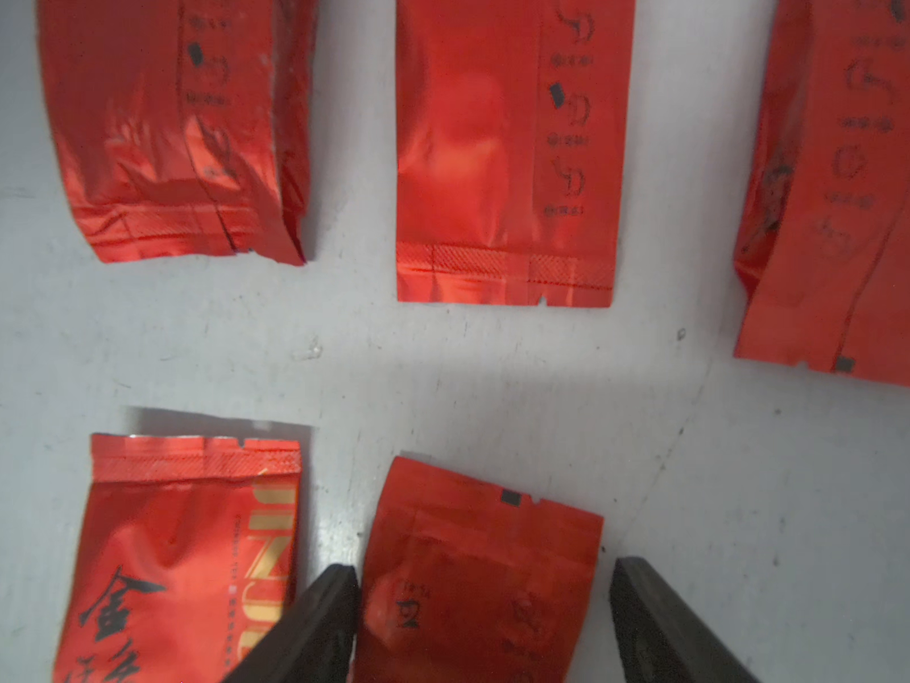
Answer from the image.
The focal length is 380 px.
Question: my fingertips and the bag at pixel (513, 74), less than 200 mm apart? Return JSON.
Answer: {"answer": true}

